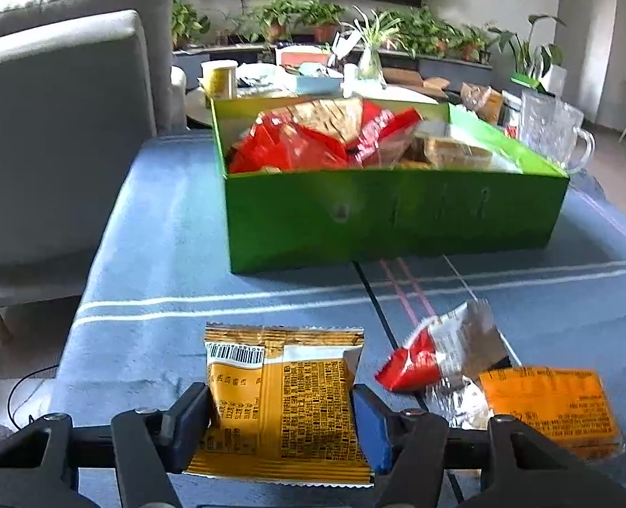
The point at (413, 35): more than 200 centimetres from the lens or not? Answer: yes
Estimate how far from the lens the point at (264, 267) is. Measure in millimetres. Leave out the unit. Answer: 266
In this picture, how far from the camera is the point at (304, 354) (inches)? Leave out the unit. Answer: 5.7
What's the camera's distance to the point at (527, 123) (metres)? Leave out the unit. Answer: 0.445
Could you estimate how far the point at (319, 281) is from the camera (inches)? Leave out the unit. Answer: 10.3
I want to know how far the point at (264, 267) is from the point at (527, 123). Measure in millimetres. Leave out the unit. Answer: 387
